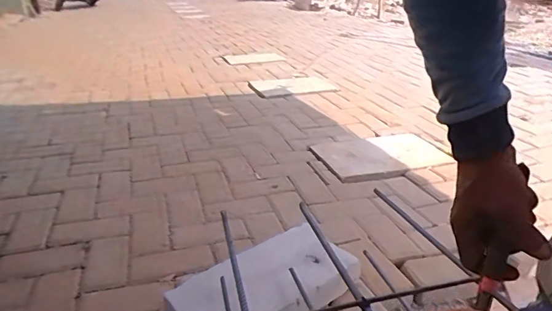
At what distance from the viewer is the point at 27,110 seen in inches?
87.78

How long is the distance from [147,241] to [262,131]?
81.7cm

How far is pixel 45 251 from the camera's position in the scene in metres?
1.107

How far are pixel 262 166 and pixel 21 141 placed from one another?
42.80 inches

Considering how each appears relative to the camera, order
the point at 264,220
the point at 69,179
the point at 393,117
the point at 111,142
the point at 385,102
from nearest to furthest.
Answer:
1. the point at 264,220
2. the point at 69,179
3. the point at 111,142
4. the point at 393,117
5. the point at 385,102

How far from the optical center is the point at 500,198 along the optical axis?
14.87 inches

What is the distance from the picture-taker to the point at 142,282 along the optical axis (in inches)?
40.41

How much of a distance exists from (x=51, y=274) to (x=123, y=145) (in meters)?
0.804

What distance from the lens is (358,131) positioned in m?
1.925

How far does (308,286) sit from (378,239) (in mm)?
359

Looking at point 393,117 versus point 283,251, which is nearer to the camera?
point 283,251

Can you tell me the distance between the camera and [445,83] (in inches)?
15.62

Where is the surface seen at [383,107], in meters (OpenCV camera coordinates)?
(0.562, -0.251, 2.221)

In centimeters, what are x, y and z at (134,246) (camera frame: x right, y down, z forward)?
(-37.7, 24.2, 113.9)

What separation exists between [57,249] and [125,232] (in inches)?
6.78

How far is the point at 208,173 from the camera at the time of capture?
1.539 metres

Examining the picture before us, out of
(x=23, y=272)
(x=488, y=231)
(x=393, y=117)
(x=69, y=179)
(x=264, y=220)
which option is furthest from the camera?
(x=393, y=117)

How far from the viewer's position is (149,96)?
2422 mm

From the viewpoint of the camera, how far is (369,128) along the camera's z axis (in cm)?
195.9

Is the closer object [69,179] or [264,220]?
[264,220]

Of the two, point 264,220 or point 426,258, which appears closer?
point 426,258

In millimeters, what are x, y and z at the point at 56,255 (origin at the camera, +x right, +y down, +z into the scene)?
(-561, 257, 1091)

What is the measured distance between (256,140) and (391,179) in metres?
0.566
